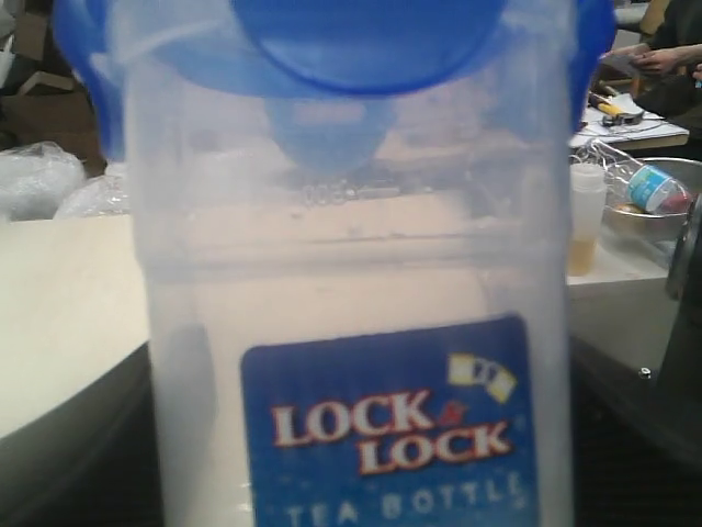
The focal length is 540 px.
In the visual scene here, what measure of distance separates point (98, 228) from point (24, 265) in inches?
4.51

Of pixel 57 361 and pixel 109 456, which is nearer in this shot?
pixel 109 456

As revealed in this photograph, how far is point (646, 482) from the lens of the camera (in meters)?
0.067

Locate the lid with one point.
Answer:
(362, 45)

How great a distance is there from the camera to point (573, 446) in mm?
88

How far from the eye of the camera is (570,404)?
0.089 metres

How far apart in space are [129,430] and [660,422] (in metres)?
0.075

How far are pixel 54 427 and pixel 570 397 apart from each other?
7.8 centimetres

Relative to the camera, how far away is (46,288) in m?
0.653

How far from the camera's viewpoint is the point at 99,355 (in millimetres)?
542

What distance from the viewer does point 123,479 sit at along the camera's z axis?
0.264ft

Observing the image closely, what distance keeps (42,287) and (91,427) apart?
2.194 feet

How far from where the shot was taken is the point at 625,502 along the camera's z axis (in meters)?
0.072

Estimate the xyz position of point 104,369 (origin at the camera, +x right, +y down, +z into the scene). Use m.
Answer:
(-0.235, 0.125, 0.524)

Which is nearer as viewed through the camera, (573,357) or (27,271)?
(573,357)

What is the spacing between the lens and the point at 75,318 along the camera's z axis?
59.7 centimetres

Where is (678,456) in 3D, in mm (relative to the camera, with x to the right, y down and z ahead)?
(37, 24, 61)

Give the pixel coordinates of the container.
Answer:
(351, 253)

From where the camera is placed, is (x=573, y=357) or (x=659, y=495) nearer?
(x=659, y=495)
